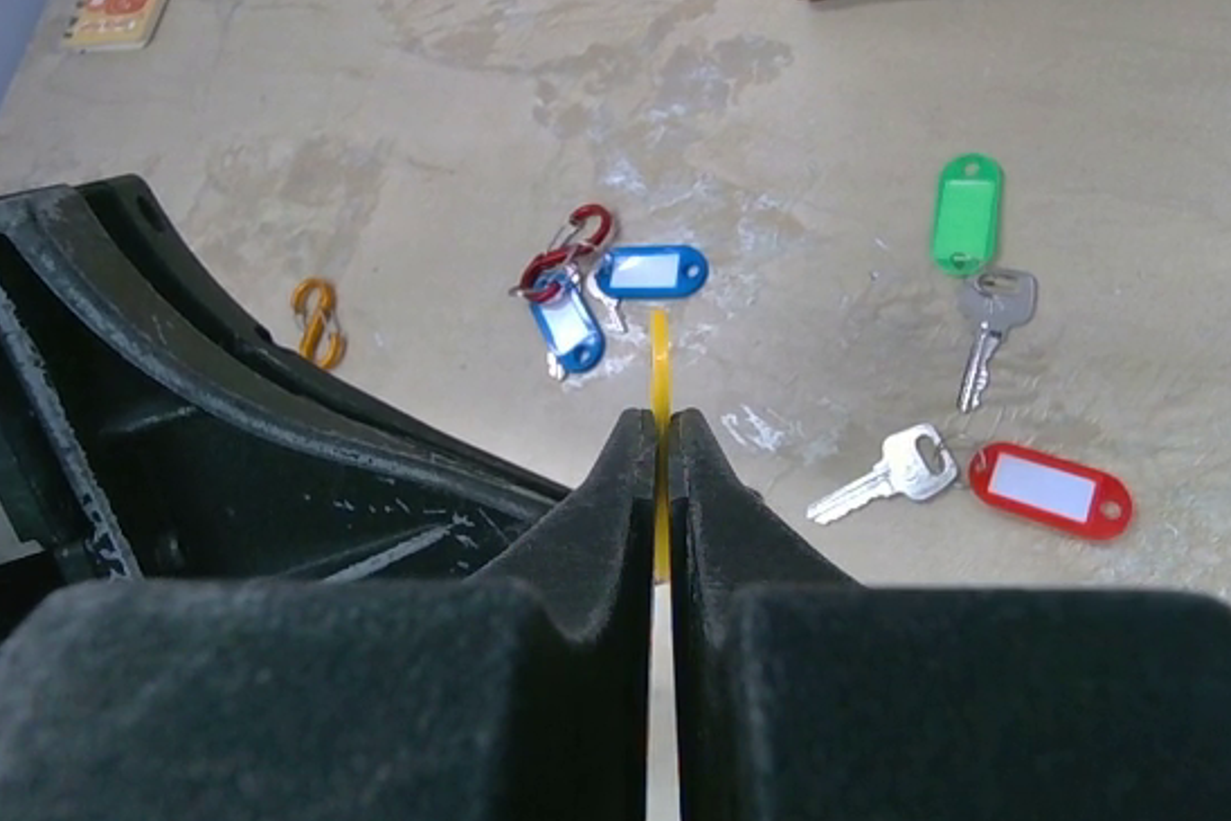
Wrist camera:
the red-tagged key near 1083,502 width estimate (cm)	2.0
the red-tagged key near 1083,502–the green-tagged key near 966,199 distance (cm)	11.4
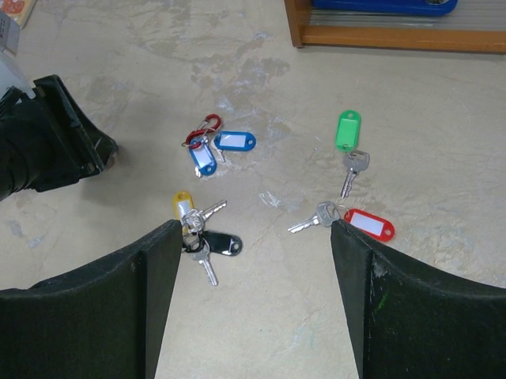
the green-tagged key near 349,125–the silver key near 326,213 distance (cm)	9.8
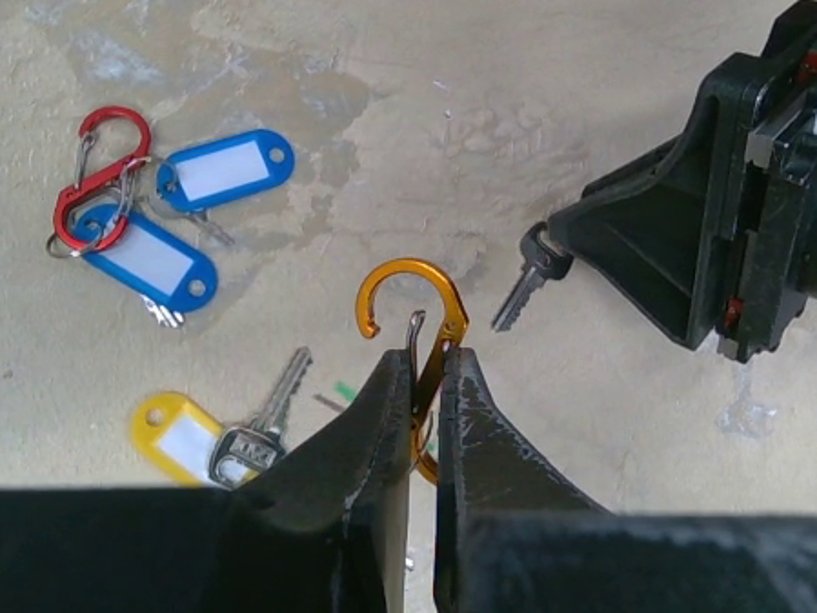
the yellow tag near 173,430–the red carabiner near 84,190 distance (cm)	8.4
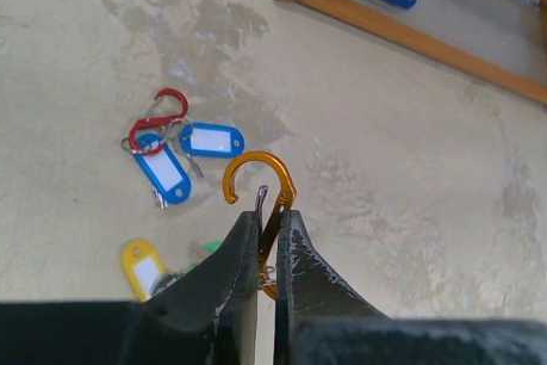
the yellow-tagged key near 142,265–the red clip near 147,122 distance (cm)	8.6
